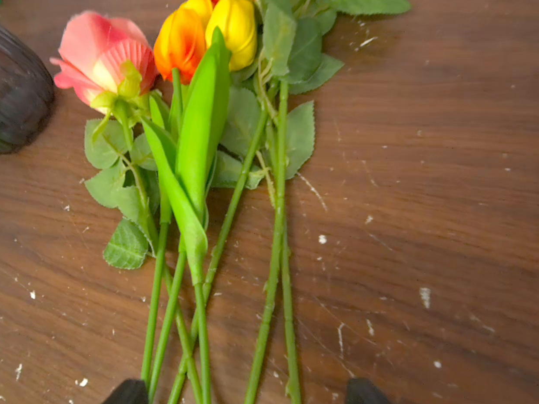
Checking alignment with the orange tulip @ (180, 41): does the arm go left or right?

left

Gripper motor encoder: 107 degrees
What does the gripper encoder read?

The gripper encoder reads 107 degrees.

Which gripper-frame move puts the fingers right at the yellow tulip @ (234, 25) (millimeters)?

right 2, then up 113, then forward 163

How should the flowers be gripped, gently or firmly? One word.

Gently

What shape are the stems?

Long and thin

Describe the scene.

Several flowers with long green stems lie on a scratched brown wooden surface. The blooms at the top are pink, orange and yellow. Part of a dark object shows at the left edge.

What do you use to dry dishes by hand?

A dish towel

